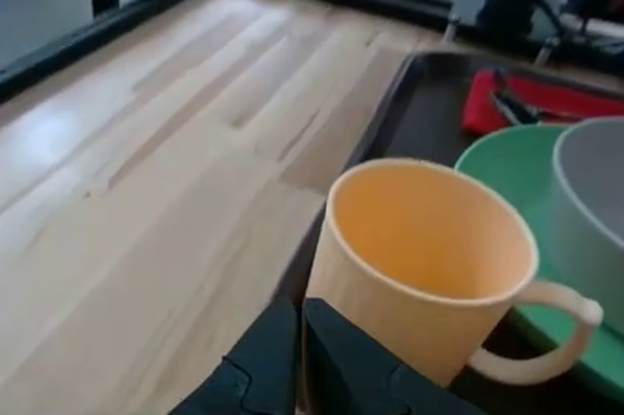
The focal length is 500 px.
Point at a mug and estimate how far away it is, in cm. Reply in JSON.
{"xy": [426, 264], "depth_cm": 25.1}
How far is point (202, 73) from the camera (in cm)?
47.7
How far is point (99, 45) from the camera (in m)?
0.49
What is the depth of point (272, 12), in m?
0.60
